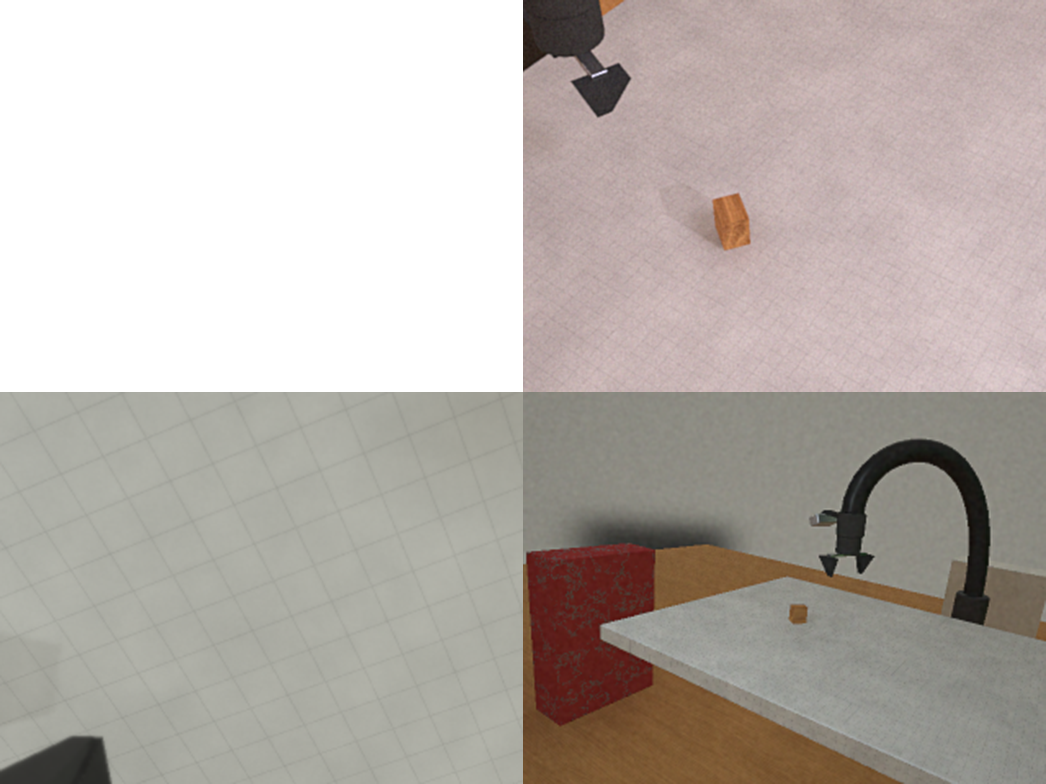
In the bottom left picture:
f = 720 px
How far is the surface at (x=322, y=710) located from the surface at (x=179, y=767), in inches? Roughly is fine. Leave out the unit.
2
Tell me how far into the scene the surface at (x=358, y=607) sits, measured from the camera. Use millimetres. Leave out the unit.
206
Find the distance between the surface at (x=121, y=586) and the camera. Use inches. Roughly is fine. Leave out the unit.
8
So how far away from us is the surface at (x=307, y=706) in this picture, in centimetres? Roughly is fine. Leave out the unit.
22
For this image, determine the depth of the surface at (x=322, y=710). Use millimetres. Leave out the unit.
224
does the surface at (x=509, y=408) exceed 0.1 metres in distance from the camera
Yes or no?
yes
